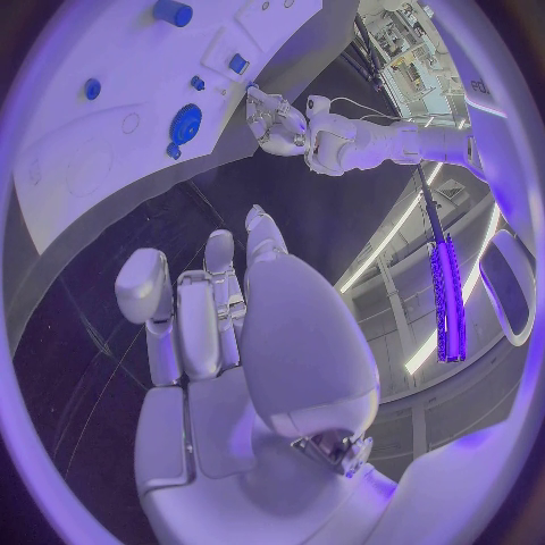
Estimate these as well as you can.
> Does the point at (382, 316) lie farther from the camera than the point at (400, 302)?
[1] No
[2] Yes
2
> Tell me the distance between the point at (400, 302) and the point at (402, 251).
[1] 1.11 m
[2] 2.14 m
1
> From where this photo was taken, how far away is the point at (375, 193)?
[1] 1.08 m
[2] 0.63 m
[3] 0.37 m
1
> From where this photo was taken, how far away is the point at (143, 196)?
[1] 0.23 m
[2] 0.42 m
1
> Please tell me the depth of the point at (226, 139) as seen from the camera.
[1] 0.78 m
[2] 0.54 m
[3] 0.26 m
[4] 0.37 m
4
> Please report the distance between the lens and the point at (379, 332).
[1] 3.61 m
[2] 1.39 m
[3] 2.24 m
3
